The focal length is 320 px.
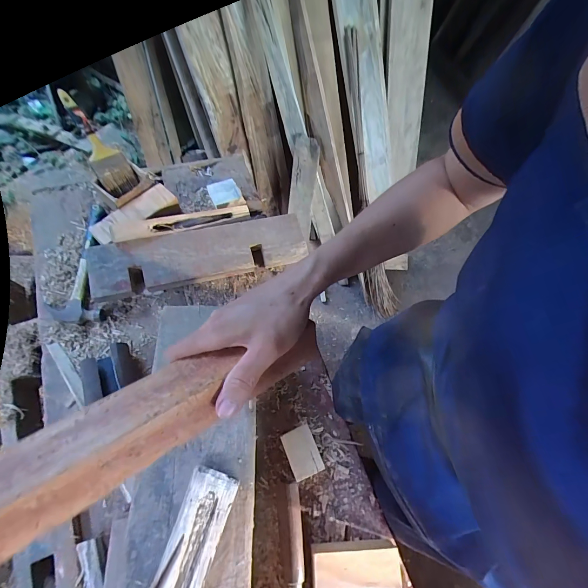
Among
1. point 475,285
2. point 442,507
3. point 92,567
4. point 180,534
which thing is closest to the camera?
point 475,285

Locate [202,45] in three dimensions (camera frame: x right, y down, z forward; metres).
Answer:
(-0.238, -0.648, 0.829)

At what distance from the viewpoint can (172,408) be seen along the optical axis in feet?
0.726

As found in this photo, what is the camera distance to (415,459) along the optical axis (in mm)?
308

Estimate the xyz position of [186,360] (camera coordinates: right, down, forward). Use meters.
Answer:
(-0.087, 0.054, 0.258)

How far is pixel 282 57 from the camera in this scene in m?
0.823

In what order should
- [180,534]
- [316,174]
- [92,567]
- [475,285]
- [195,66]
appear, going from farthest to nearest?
[316,174] → [195,66] → [92,567] → [180,534] → [475,285]

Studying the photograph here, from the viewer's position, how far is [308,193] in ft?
3.811

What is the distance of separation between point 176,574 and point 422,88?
156.9cm

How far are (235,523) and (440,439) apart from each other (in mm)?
275

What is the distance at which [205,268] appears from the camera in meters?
0.631

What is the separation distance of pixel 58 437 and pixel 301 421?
1.387 ft

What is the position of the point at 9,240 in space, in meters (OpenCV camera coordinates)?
(-1.019, -0.193, 1.141)

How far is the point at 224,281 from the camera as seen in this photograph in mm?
674

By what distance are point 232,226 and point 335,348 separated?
763mm

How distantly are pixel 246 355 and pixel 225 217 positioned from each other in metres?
0.504

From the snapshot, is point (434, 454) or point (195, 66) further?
point (195, 66)

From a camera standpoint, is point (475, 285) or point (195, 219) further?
point (195, 219)

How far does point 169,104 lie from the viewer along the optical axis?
42.69 inches

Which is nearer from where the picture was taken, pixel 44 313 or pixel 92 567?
pixel 92 567

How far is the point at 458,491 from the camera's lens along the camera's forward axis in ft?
0.923

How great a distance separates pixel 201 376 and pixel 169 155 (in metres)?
1.195

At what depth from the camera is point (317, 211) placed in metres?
1.206
